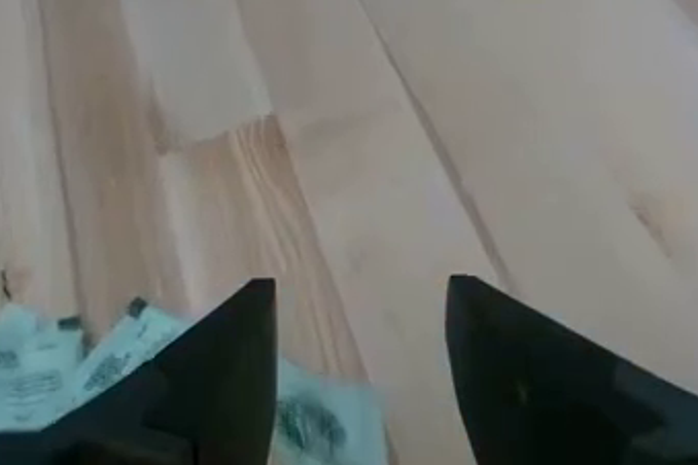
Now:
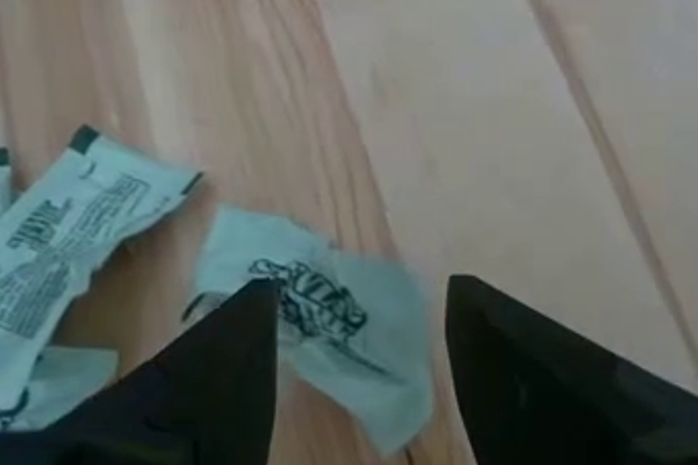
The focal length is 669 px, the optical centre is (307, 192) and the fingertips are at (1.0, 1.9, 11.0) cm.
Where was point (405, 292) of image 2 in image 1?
[373, 411]
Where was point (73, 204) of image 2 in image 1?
[131, 356]
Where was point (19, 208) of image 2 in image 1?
[90, 361]
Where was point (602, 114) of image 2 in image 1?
[510, 269]
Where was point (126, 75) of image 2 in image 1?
[168, 258]
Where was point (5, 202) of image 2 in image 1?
[79, 357]
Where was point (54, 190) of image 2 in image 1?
[117, 346]
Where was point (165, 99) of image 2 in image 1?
[197, 276]
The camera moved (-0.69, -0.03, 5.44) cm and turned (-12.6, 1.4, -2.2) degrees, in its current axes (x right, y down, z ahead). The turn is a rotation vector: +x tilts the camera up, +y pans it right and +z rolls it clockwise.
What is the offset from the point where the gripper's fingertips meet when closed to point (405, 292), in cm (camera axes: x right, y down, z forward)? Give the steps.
Match in image 1: (373, 411)
Lens distortion: small
With the camera's turn undone = (373, 411) rotated by (12.6, -1.4, 2.2) degrees = (349, 258)
Parallax in x = 349 - 405 = -56 px
Pixels from centre = 349 - 307 = 42 px
Depth = (focal length * move right - pixels from centre * move ahead) / parallax = (669 * (-0.69) - 42 * 5.44) / (-56) = (-461.61 - 228.48) / (-56) = -690.09 / (-56) = 12.3 cm
Right of the camera = (x - centre x) * depth / focal length = (405 - 307) * 12.3 / 669 = 1.8 cm
Down from the camera = (y - centre y) * depth / focal length = (292 - 192) * 12.3 / 669 = 1.8 cm
From the fingertips = (right, down, depth) - fingertips = (1.8, 1.8, 12.3) - (1.0, 1.9, 11.0) = (0.8, -0.1, 1.3) cm
Between the fingers? maybe
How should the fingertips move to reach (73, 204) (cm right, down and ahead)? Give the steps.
Match in image 1: (131, 356)
Lens distortion: small
With the camera's turn undone = (131, 356) rotated by (12.6, -1.4, 2.2) degrees = (115, 199)
Parallax in x = 115 - 73 = 42 px
Pixels from centre = 115 - 307 = -192 px
Depth = (focal length * move right - pixels from centre * move ahead) / parallax = (669 * (-0.69) - (-192) * 5.44) / 42 = (-461.61 - (-1044.48)) / 42 = 582.87 / 42 = 13.9 cm
Right of the camera = (x - centre x) * depth / focal length = (73 - 307) * 13.9 / 669 = -4.9 cm
Down from the camera = (y - centre y) * depth / focal length = (204 - 192) * 13.9 / 669 = 0.2 cm
From the fingertips = (right, down, depth) - fingertips = (-4.9, 0.2, 13.9) - (1.0, 1.9, 11.0) = (-5.9, -1.7, 2.9) cm
Between the fingers? no
